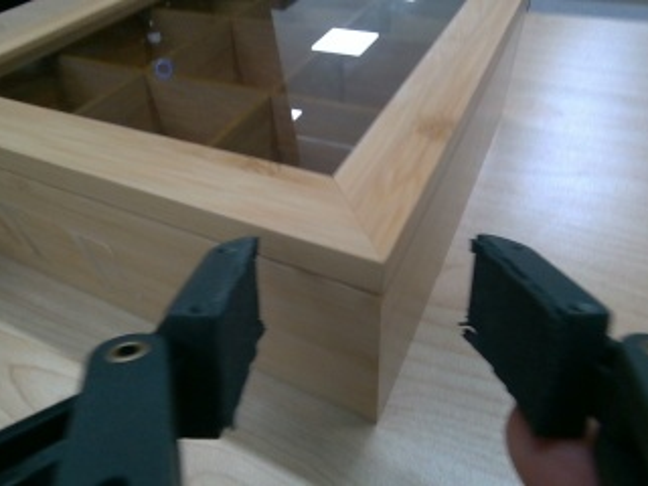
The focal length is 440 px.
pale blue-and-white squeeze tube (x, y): No pale blue-and-white squeeze tube visible.
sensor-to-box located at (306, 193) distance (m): 0.104
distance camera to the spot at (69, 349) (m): 0.191
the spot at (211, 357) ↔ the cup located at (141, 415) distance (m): Not visible.
